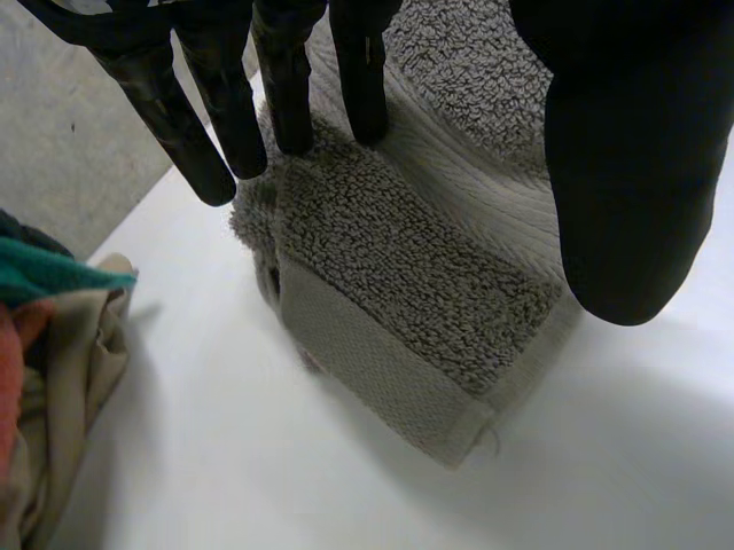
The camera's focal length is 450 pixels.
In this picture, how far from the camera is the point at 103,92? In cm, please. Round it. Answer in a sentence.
The depth of the point at 103,92 is 50 cm.

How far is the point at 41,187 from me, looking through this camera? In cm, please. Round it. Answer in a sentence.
From the viewpoint of this photo, the point at 41,187 is 49 cm away.

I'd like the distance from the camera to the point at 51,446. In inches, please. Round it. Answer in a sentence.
The depth of the point at 51,446 is 9 in.

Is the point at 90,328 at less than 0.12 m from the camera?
no

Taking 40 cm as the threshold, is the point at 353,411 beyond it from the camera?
no

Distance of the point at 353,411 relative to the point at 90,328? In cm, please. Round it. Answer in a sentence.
A straight line from the point at 90,328 to the point at 353,411 would be 21 cm long.

